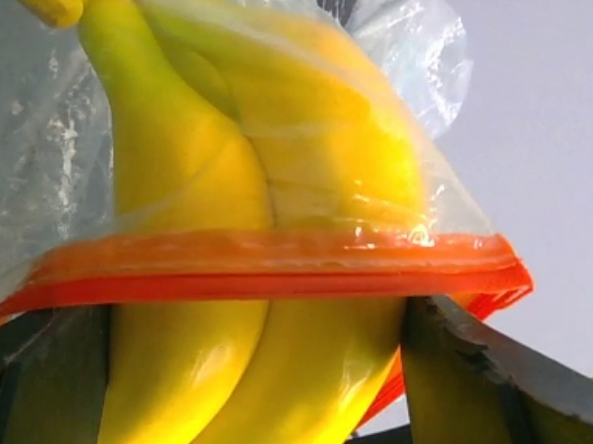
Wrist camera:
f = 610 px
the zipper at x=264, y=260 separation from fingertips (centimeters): 3.8
